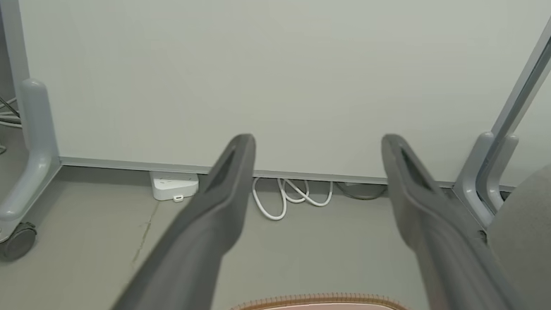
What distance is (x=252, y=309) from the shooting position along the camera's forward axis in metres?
0.458

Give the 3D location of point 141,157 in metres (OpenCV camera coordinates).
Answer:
(-0.272, 0.004, 0.760)

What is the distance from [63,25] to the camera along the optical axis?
59.6 centimetres

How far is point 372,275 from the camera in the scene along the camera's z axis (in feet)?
2.296

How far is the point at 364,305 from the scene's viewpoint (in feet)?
1.573

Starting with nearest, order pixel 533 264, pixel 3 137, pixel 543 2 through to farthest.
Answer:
1. pixel 533 264
2. pixel 543 2
3. pixel 3 137

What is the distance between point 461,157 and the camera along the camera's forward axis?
810 millimetres

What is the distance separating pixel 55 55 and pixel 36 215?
0.309 meters

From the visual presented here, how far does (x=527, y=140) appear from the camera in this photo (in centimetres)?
78.9

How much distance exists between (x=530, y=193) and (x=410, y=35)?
1.192 feet

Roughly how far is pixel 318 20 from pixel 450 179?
21.80 inches

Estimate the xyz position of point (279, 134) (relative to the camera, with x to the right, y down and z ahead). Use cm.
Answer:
(1.1, -4.4, 74.1)

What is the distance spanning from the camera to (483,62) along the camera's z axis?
657mm

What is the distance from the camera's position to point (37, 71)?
0.642 meters

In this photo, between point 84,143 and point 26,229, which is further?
point 84,143

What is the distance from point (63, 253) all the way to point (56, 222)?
8.0cm

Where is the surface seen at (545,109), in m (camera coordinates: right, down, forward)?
(0.657, -0.107, 0.735)

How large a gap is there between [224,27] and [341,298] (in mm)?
472

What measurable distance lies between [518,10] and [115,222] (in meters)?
0.905

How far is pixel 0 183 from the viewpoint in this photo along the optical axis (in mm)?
784

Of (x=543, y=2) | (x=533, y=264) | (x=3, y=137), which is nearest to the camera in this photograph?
(x=533, y=264)

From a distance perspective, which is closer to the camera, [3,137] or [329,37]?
[329,37]

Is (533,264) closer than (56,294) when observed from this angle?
Yes
